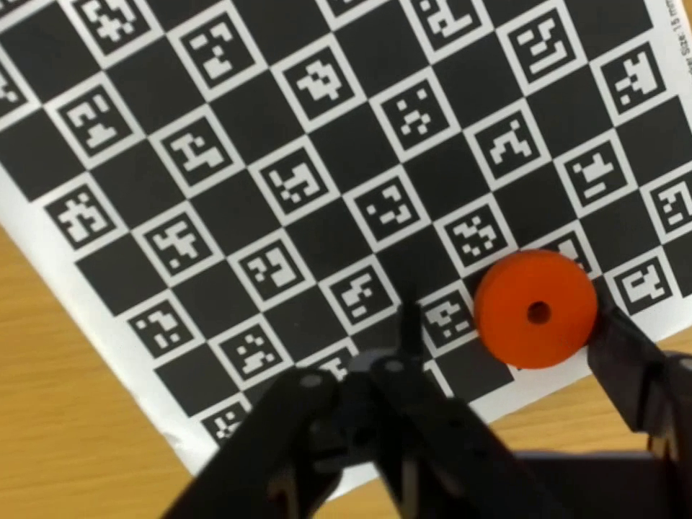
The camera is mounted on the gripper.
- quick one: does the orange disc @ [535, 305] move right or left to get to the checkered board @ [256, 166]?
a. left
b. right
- a
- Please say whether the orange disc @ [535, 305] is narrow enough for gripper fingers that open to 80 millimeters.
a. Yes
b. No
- a
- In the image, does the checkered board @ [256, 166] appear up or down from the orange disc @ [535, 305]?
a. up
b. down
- a
